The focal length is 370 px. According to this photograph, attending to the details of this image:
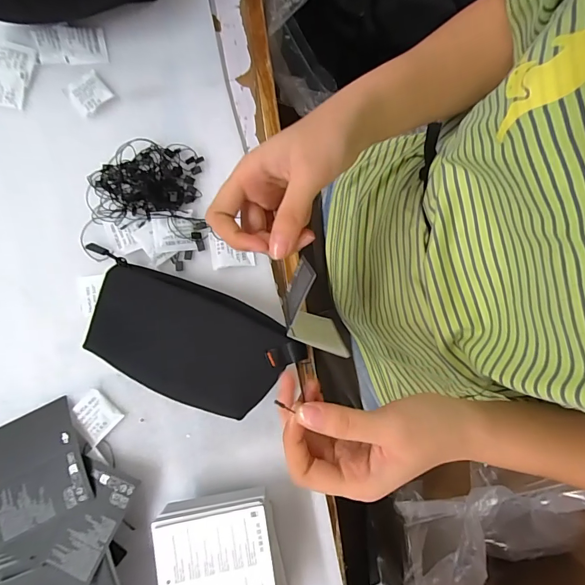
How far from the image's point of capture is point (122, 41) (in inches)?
15.81

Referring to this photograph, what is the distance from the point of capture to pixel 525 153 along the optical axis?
0.701ft

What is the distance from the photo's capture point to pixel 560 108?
19.0 cm

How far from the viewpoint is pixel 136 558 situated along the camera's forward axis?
1.227ft

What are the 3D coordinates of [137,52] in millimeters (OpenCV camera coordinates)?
(-163, -256, 401)

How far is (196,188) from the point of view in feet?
1.296

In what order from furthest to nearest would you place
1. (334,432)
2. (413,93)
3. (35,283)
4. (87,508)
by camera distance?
(35,283) → (87,508) → (413,93) → (334,432)

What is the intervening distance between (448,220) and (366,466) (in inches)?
7.61

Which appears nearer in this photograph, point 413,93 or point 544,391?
point 544,391

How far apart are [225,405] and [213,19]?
0.406m

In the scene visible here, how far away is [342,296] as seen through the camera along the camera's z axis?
16.61 inches

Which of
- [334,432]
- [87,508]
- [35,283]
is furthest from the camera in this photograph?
[35,283]

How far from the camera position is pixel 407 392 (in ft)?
1.350

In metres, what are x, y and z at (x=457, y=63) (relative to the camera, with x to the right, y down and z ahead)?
(0.137, -0.189, 0.294)

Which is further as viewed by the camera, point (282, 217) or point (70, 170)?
point (70, 170)

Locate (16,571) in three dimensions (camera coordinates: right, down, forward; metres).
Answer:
(-0.235, 0.239, 0.344)

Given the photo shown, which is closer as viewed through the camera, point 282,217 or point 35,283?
point 282,217

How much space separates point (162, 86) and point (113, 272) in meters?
0.207

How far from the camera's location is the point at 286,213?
23.8cm

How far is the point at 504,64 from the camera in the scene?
30.3 cm

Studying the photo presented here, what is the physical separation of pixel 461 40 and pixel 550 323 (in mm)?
233

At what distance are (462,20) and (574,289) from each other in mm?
249

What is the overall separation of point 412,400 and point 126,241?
1.008ft
